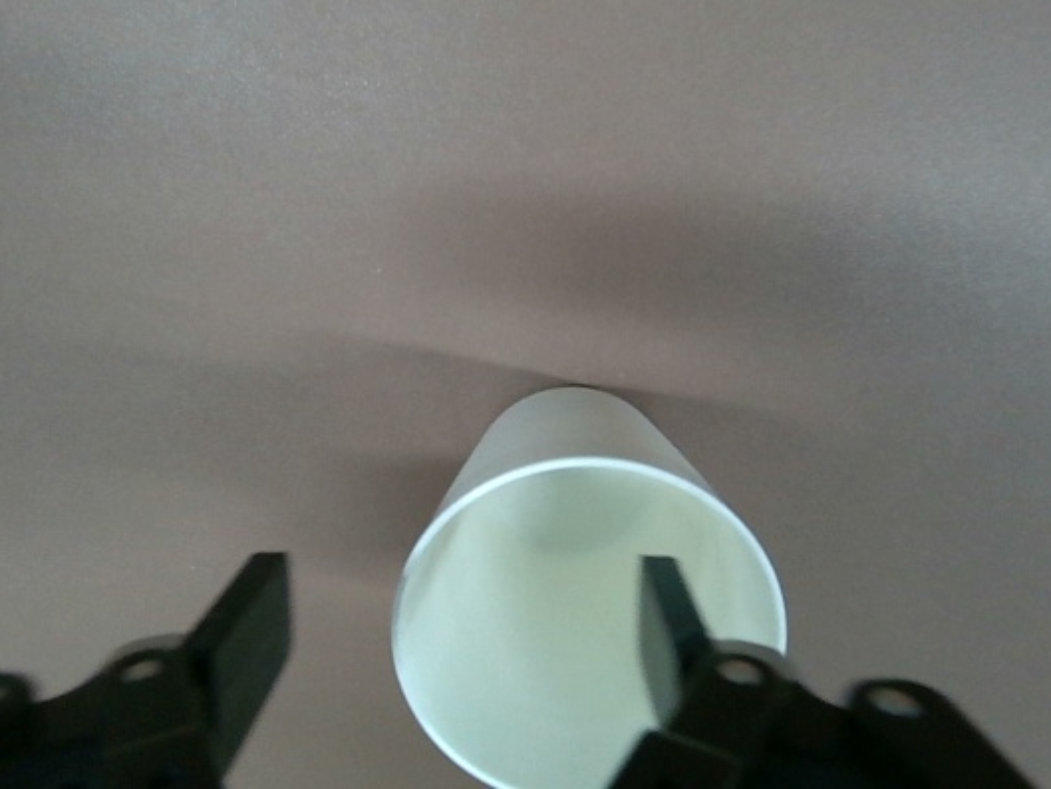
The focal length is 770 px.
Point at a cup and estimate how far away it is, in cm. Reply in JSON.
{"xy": [515, 605], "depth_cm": 20.5}
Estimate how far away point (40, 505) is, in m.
0.237
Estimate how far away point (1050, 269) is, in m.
0.217
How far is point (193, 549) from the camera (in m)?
0.239
